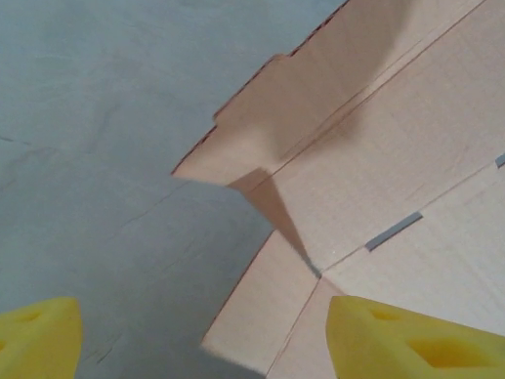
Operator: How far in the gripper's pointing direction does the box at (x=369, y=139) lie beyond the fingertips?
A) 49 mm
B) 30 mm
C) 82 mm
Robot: B) 30 mm
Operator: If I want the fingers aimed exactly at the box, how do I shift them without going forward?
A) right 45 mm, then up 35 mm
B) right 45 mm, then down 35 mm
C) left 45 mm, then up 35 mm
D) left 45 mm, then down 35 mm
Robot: A) right 45 mm, then up 35 mm
